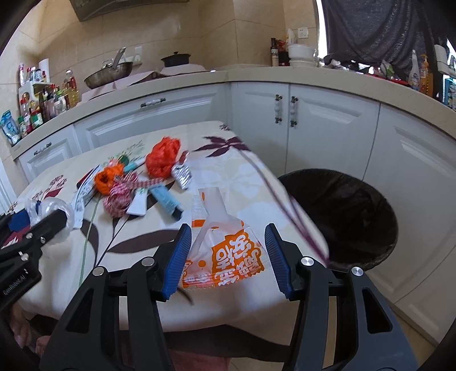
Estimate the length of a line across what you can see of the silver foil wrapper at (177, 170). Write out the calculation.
Physical span ≈ 2.8 cm
Edges: (171, 172), (190, 169)
Span in pixels = √((190 − 171)² + (172 − 169)²) = 19 px
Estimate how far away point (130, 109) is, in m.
0.633
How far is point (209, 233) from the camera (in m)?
0.113
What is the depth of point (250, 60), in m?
0.873
